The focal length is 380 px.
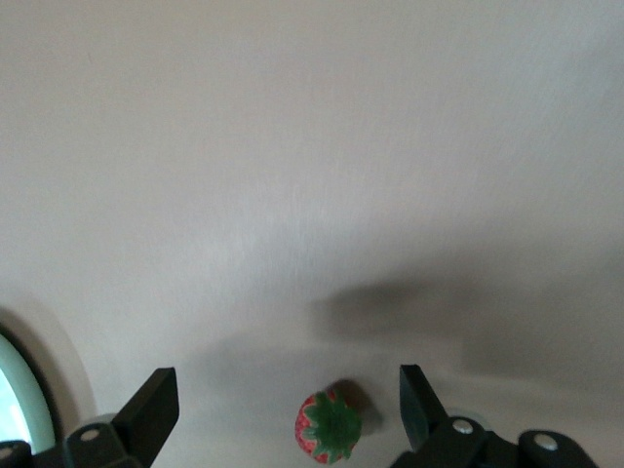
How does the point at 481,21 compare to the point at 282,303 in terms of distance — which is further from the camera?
the point at 282,303

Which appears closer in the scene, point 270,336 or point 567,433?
point 567,433

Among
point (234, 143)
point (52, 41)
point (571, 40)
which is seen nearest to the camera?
point (571, 40)

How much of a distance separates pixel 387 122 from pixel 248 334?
137mm

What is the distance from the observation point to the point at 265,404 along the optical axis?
0.219 metres

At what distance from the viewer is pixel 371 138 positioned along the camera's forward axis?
167 millimetres

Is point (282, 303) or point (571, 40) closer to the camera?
point (571, 40)

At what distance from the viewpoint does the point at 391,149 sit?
16.4 cm

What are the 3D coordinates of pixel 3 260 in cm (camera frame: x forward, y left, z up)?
(31.7, 26.4, -2.1)

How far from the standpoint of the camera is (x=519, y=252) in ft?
0.489

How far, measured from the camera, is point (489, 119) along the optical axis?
145mm

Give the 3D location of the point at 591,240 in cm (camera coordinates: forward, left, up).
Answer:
(13.8, -10.2, -0.2)

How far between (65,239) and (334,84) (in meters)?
0.232

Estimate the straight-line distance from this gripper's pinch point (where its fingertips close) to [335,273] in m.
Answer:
0.051

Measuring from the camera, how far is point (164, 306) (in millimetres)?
242

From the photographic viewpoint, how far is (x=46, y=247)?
28.9 cm

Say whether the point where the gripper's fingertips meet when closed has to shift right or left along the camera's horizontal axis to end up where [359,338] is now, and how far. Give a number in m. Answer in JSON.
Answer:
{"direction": "right", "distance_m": 0.033}

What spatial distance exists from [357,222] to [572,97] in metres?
0.094

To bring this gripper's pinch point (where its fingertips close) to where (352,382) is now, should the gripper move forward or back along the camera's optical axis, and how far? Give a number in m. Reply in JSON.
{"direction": "forward", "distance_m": 0.029}

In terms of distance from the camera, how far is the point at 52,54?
0.244m

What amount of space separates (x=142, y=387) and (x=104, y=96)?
0.610ft

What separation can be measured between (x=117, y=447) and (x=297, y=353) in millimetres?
114

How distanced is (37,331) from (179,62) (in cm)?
26.2

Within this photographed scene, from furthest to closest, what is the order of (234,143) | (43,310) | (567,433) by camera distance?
(43,310), (234,143), (567,433)

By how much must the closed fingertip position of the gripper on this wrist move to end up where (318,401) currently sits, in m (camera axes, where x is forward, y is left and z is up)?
(0.022, -0.013, -0.022)

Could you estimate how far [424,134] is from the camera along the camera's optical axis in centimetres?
15.7

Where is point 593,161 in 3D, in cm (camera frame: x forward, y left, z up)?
(13.4, -10.0, 2.7)
